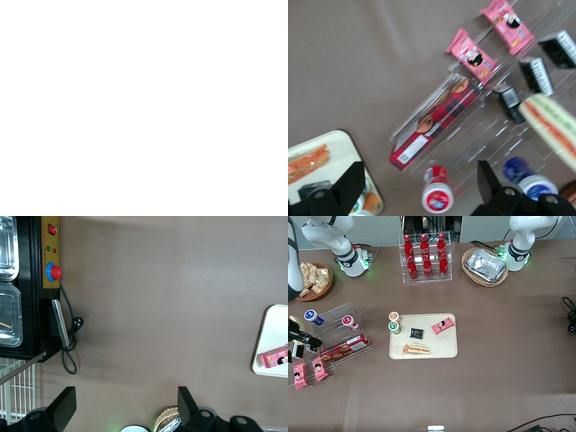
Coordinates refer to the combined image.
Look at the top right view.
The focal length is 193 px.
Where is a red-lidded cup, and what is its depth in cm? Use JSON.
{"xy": [438, 195], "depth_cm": 35.2}
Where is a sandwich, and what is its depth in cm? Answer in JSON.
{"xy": [559, 131], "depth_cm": 29.5}
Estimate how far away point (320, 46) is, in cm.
47.0
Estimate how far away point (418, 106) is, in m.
0.497
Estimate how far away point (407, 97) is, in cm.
49.4
